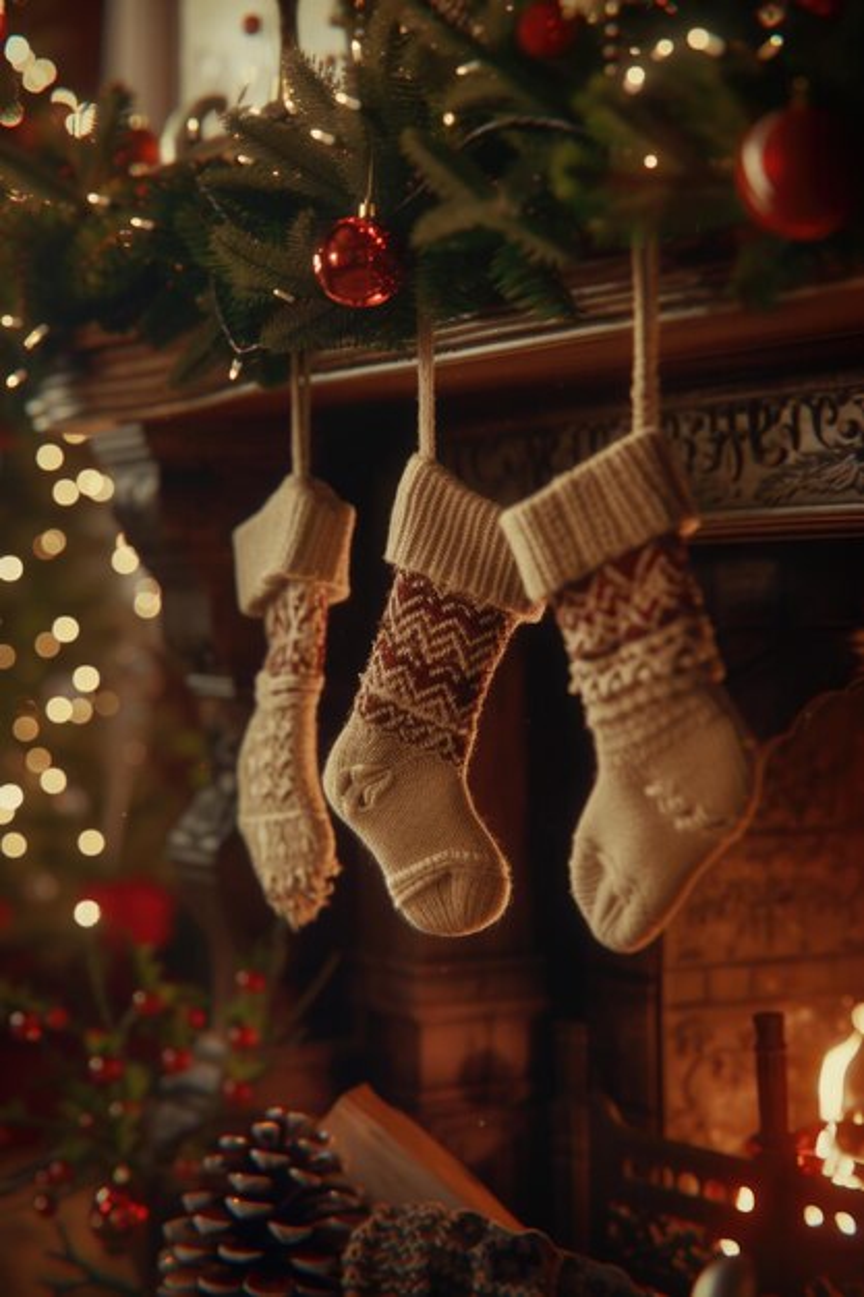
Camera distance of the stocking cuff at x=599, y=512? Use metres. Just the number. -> 2.05
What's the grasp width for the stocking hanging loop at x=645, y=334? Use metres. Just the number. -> 0.02
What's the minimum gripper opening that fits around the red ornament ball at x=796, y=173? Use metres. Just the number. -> 0.09
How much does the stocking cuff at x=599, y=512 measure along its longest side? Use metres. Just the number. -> 0.14
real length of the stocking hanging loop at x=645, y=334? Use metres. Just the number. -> 0.15
